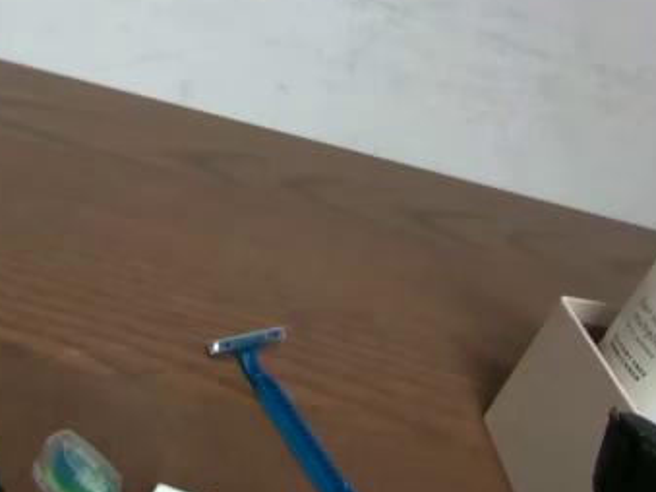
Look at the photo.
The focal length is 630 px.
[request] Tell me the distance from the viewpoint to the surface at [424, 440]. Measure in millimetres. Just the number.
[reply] 341
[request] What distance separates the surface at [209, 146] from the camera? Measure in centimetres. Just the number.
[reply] 54.6
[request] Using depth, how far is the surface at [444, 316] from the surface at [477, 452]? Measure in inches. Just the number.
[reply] 4.5
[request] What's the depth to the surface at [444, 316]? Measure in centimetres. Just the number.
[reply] 44.2
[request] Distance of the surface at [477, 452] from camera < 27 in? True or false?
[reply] True
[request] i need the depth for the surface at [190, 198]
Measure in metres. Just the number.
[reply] 0.465
